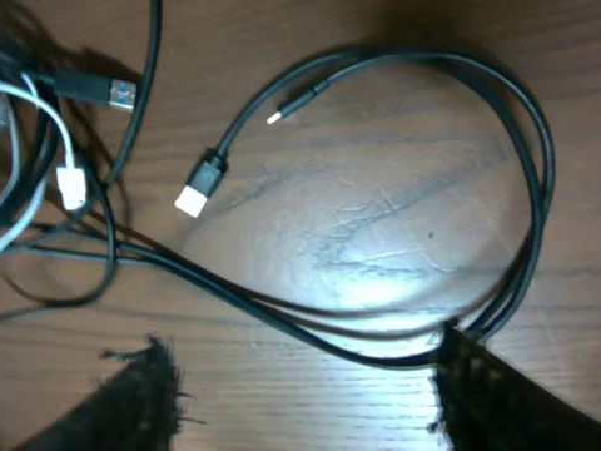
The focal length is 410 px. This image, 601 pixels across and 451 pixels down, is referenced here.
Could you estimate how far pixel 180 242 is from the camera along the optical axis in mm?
230

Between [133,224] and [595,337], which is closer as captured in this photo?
[595,337]

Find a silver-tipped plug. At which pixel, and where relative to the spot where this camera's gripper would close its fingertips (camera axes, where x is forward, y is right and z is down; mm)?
[198,193], offset (119, -52, -51)

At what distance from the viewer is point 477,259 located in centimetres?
19.6

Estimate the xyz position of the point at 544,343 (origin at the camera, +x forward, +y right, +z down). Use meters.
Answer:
(0.200, 0.119, 0.058)

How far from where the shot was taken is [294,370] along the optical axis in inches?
9.34

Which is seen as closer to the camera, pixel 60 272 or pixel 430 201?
pixel 430 201

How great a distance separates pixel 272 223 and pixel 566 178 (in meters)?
0.137

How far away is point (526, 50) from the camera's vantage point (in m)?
0.167

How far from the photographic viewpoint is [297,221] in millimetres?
211

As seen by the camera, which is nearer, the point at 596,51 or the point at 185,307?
the point at 596,51

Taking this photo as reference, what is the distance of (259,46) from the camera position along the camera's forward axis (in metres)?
0.190

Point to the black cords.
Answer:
(522, 150)

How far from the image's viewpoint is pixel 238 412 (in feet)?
0.842

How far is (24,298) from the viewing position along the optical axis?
0.271 meters

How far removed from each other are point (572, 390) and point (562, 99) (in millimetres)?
141

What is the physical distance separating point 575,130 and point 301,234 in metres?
0.130

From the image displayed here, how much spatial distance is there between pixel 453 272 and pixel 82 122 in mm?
214

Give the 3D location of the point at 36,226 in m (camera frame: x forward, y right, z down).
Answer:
(0.251, -0.166, 0.000)
